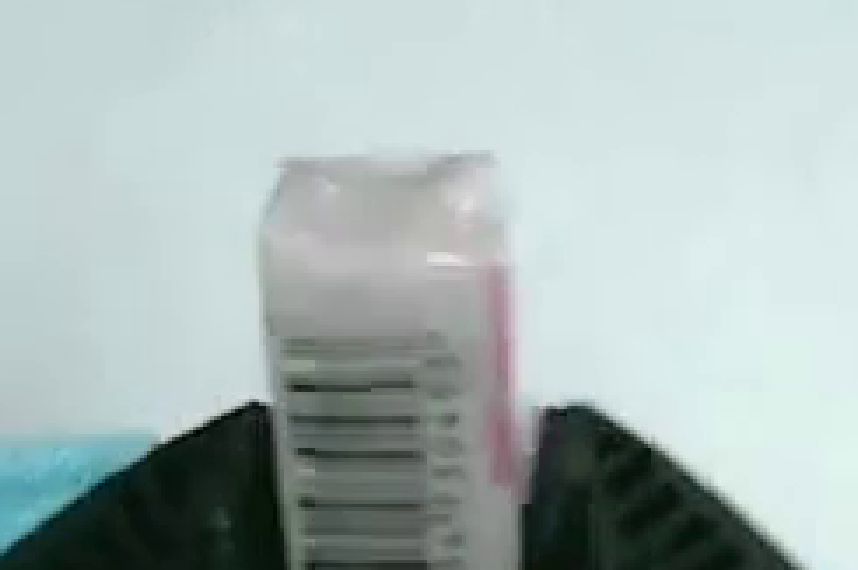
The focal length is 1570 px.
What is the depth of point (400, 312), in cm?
11.7
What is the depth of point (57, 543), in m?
0.116
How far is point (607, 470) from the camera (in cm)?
12.5
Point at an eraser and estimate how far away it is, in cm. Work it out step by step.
Pixel: (383, 403)
Edges: (284, 533), (521, 512)
Size in pixels = √((521 − 284)² + (533 − 512)²) = 238 px
Real size ≈ 1.9 cm
Depth = focal length × real size / size in pixels = 1570 × 1.9 / 238 = 12.5 cm
